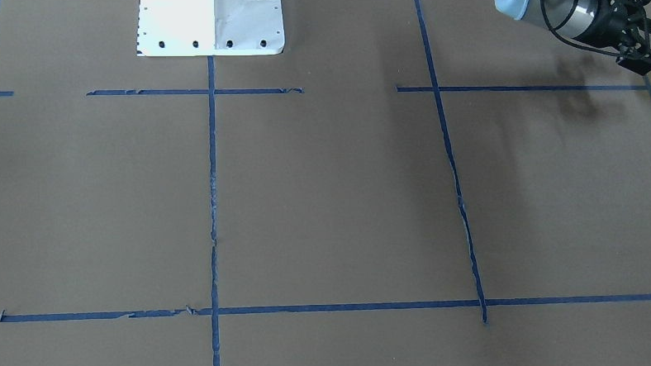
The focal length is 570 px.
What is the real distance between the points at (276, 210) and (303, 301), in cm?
15.6
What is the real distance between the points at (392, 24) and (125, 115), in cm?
52.9
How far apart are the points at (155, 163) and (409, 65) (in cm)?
49.5
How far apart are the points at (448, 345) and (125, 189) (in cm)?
54.8
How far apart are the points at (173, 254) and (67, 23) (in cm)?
50.6
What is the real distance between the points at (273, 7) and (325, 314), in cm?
59.3
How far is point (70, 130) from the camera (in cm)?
95.2
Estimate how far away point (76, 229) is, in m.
0.880
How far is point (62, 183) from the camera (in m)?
0.915
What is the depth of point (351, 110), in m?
0.995
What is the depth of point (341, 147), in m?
0.962
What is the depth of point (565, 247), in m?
0.899
